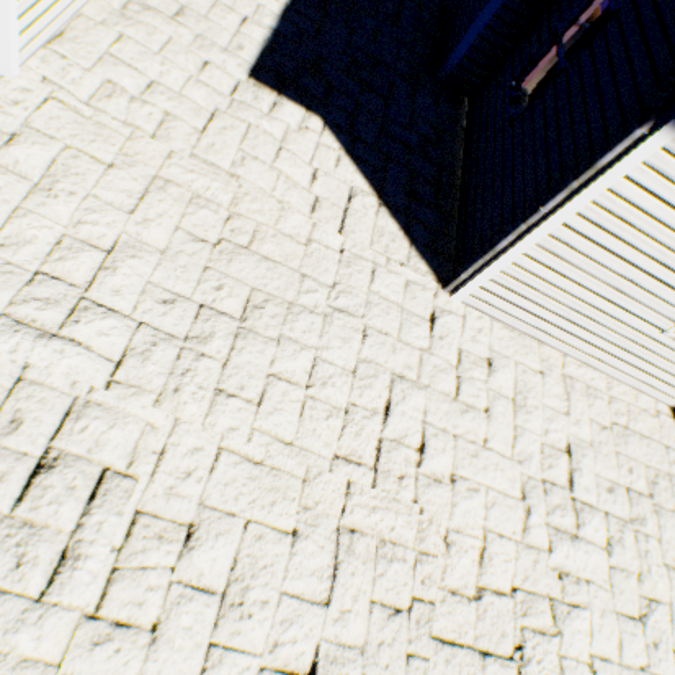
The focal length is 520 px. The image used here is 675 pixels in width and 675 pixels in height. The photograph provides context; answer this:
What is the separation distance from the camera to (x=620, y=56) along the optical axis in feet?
15.6

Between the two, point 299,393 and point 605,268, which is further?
point 605,268

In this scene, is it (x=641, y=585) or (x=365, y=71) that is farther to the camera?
(x=365, y=71)

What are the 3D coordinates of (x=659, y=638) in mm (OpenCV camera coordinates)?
(3109, 2886, 5175)

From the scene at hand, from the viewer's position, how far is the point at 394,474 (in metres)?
4.63

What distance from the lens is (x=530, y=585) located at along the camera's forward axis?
477 centimetres

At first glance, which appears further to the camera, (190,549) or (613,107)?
(613,107)

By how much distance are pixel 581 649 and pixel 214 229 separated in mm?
5005

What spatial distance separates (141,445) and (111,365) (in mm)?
649

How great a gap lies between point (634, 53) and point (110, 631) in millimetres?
6058

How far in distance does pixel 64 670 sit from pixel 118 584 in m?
0.49

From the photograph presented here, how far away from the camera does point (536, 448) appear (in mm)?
5533

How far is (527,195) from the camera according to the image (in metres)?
5.29

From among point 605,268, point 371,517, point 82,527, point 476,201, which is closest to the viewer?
point 82,527

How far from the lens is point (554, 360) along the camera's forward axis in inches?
248

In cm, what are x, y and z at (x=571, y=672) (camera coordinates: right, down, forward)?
(199, 284, 458)

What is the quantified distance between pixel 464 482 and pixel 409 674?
162cm

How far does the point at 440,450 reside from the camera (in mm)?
4964

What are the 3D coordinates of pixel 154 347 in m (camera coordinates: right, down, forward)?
(-1.45, 0.07, 4.15)

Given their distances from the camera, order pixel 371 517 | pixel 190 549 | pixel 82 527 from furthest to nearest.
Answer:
pixel 371 517
pixel 190 549
pixel 82 527

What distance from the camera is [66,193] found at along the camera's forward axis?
4368mm

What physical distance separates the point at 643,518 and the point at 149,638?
202 inches

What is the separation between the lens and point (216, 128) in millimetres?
5459
